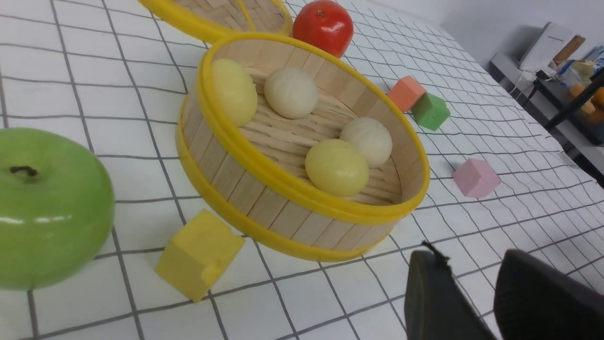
**Give me the depth of point 524,81. Measure in cm. A rough figure will do. Just the number.**
112

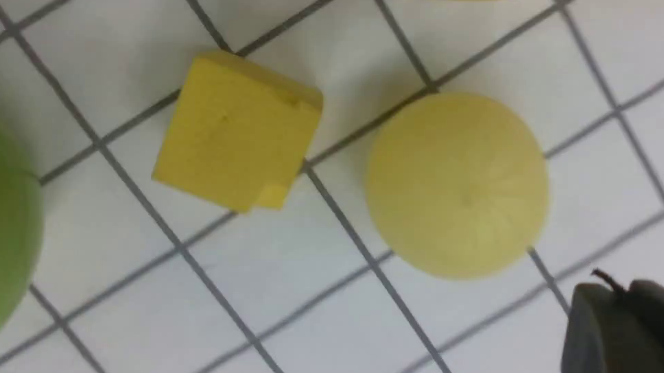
**Give me the depth of point 335,330. Measure in cm. A rough figure will do. Just the number.**
21

